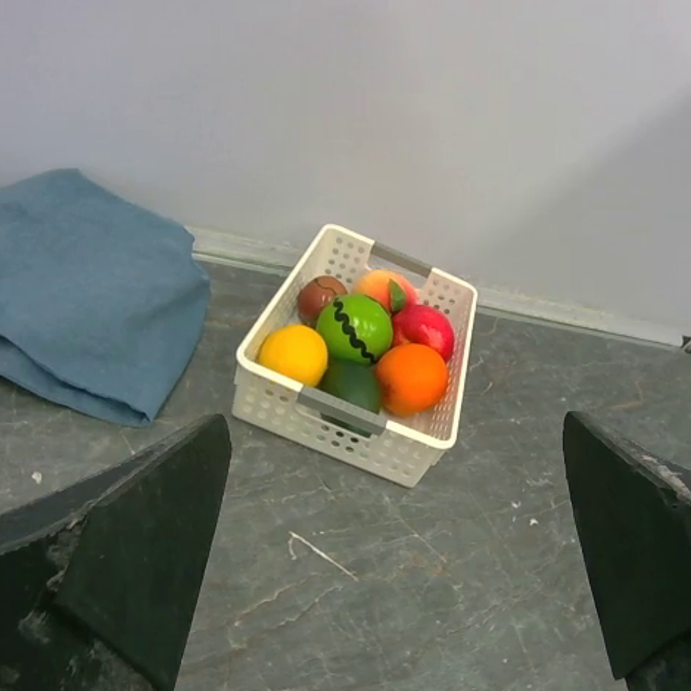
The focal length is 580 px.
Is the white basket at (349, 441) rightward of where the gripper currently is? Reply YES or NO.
NO.
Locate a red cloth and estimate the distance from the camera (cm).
Not found.
